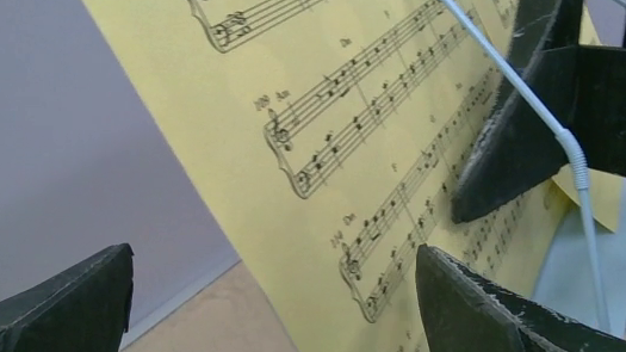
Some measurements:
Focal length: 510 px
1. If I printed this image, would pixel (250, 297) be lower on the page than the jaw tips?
yes
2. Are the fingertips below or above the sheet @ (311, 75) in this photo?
below
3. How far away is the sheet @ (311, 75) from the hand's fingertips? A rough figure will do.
5cm
